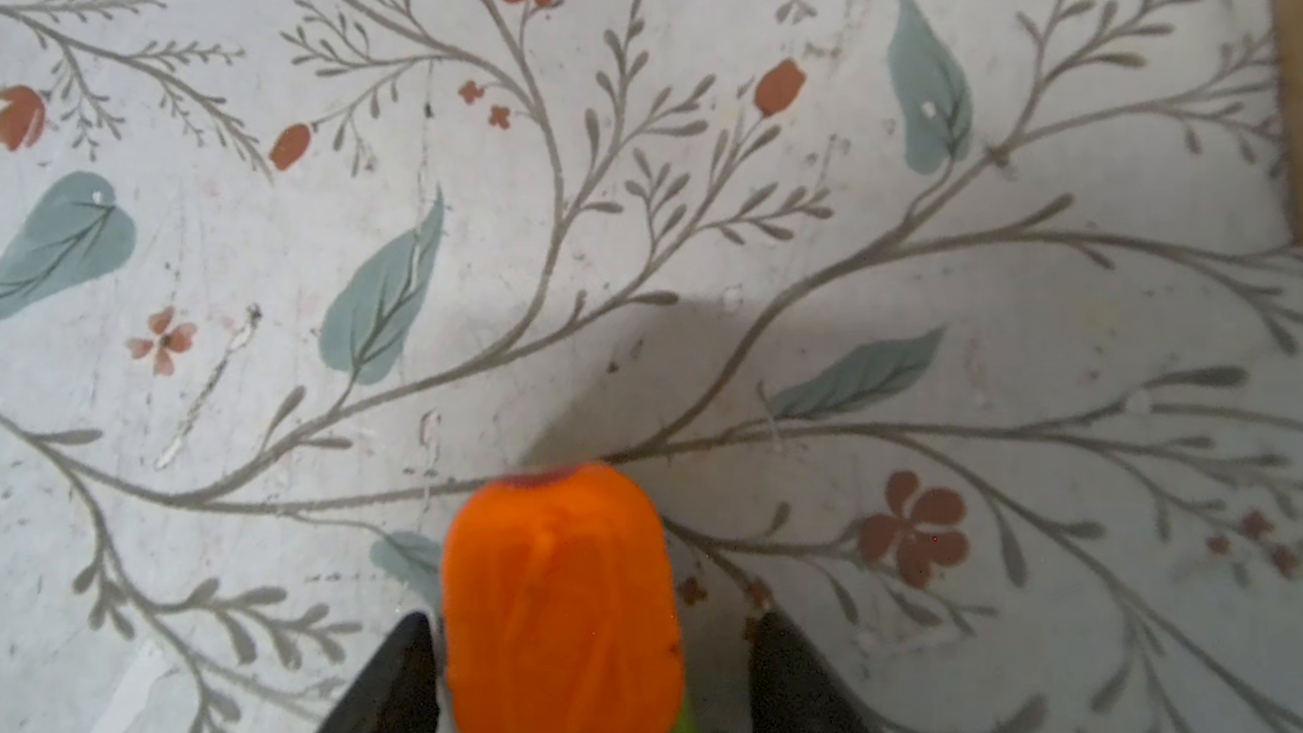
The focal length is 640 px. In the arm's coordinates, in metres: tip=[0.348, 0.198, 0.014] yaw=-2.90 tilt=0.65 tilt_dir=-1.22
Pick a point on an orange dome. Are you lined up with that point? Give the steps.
Orange dome: pixel (559, 604)
Where the gripper would land if lowered vertically: (585, 647)
Error right in the picture: about -0.001 m
Error up in the picture: about 0.014 m
Picture right, in the arm's axes = (cos(yaw), sin(yaw)) = (cos(-2.90), sin(-2.90)) = (-0.971, -0.239)
Picture up, in the arm's axes = (-sin(yaw), cos(yaw)) = (0.239, -0.971)
Move = error right * picture right + error up * picture up = -0.001 * (-0.971, -0.239) + 0.014 * (0.239, -0.971) = (0.004, -0.013) m
Target = tip + move = (0.348, 0.198) + (0.004, -0.013) = (0.352, 0.185) m
Distance to move = sqrt(0.004^2 + (-0.013)^2) = 0.014 m
Lined up (within 0.02 m)? 0.014 < 0.02, so yes
